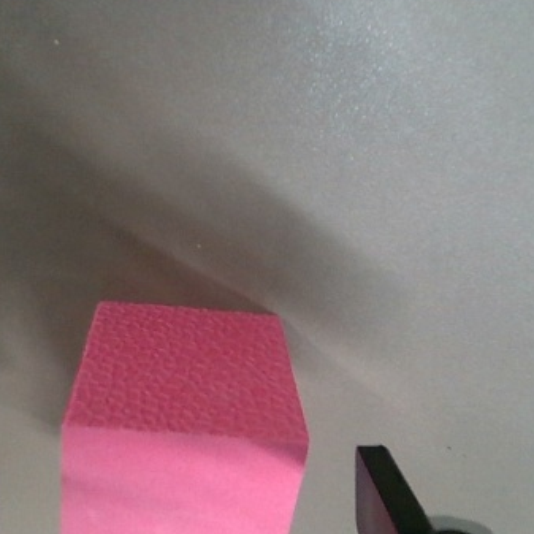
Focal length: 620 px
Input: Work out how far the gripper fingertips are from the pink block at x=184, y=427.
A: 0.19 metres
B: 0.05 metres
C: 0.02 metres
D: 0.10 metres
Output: C
